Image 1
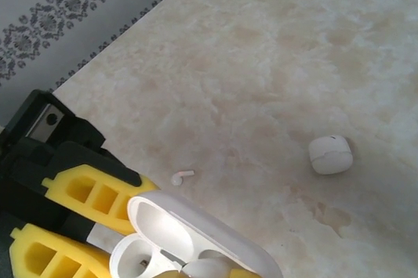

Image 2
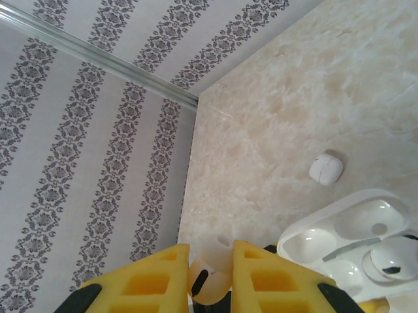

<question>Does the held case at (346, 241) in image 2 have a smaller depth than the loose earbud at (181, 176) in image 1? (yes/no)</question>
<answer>yes</answer>
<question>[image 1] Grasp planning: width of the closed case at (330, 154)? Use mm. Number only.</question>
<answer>46</answer>
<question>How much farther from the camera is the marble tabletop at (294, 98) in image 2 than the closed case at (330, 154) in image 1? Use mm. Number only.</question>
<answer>163</answer>
